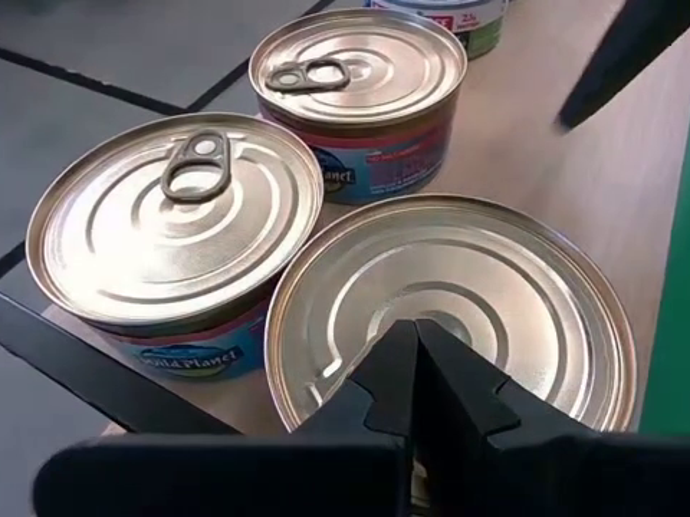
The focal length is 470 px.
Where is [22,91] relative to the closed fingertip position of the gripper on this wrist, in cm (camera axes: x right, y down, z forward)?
(-121.2, -64.2, 169.5)

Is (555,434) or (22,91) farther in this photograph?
(22,91)

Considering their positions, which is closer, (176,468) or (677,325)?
(176,468)

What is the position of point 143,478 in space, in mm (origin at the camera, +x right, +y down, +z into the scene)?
(-15, 16, 35)

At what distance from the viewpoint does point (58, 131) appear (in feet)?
5.419

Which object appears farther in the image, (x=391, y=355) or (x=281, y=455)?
(x=391, y=355)

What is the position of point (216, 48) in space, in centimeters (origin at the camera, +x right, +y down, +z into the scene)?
(-50.5, -83.1, 187.6)

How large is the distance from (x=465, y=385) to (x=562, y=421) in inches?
0.60

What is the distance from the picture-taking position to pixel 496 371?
2.94 inches

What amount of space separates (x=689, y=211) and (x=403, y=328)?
339 millimetres

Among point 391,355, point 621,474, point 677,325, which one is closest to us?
point 621,474

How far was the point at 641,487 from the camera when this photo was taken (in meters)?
0.034

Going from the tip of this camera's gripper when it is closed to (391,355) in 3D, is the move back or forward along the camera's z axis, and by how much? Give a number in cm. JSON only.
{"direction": "back", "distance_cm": 2.5}

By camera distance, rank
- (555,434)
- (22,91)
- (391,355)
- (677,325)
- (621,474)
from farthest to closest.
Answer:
(22,91) → (677,325) → (391,355) → (555,434) → (621,474)

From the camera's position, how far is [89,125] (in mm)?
1653

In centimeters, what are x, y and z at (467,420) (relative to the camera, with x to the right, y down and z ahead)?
(1.7, 2.2, 6.3)

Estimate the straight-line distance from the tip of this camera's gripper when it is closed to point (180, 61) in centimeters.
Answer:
201.0

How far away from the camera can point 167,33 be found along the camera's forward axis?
1.966 meters

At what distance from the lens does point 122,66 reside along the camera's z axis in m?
1.852

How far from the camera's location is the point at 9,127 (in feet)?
5.527

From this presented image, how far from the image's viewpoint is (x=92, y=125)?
1.652m

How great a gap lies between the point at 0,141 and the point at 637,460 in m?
2.044

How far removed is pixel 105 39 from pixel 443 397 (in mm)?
2331

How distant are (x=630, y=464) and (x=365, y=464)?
20 millimetres

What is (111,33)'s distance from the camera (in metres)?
1.997

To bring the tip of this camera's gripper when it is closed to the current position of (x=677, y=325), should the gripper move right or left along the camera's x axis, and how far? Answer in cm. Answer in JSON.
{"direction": "right", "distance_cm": 19.3}

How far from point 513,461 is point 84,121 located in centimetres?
193.0
